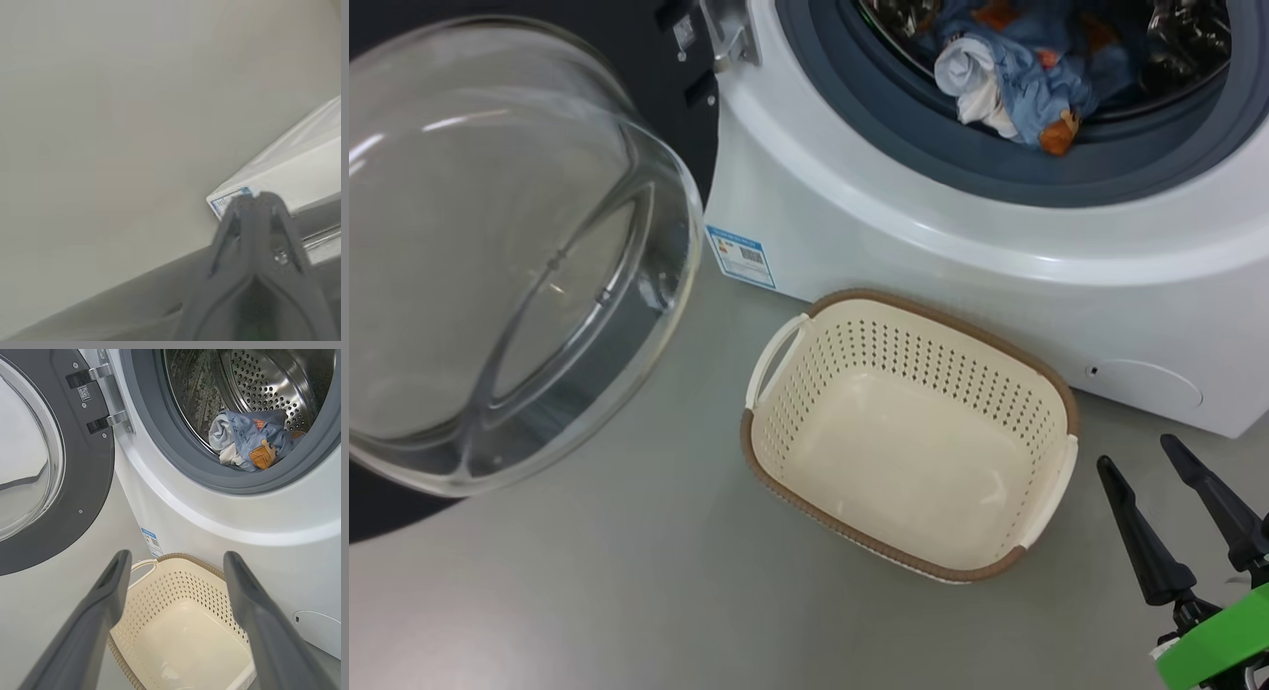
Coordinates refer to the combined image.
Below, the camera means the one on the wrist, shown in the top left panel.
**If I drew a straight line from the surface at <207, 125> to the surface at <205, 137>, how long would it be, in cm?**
roughly 2.4 cm

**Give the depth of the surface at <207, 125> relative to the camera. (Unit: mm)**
786 mm from the camera.

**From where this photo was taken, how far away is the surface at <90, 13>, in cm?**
Looks like 72.5 cm.

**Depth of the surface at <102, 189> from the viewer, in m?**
0.673 m from the camera.

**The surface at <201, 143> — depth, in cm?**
About 77.2 cm.

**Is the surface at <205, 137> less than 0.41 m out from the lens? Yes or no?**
no

